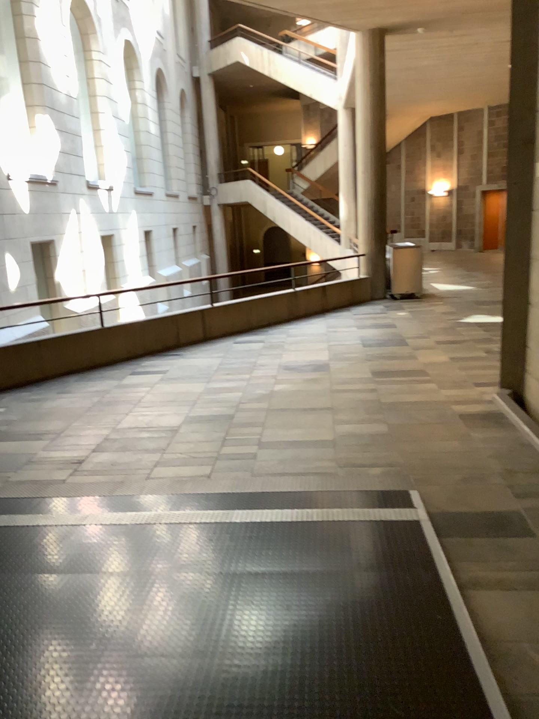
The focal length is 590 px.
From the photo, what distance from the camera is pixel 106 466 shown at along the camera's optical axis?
174 inches

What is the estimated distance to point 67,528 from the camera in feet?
11.5

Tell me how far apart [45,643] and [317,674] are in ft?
3.67

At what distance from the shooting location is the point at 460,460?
4.14 m

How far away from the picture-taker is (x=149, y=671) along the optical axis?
2.23 meters

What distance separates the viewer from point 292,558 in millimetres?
3000

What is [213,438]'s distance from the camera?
492cm

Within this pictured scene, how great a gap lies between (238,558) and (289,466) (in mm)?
1256

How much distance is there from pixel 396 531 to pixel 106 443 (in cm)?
263

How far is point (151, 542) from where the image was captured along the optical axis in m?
3.27

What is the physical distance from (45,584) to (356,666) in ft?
5.19

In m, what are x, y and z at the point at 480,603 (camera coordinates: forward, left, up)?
(2.68, -0.96, -1.14)

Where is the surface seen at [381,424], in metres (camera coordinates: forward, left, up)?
(4.92, -0.94, -0.60)

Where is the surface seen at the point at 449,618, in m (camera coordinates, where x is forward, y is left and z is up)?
(2.46, -0.75, -1.10)

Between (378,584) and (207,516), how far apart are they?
1188 millimetres

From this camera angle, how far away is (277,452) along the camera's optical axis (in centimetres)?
452

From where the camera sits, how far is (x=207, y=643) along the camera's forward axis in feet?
7.82
